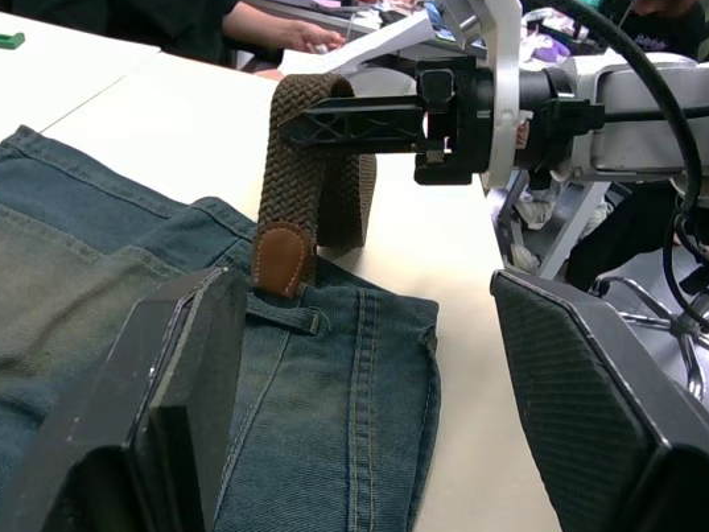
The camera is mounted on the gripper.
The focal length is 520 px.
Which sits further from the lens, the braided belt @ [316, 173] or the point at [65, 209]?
point at [65, 209]
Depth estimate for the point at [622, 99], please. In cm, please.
26.1
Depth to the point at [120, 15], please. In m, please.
0.841
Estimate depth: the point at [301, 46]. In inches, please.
43.7
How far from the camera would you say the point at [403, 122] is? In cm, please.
25.9
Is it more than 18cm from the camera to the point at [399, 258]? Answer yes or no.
Yes
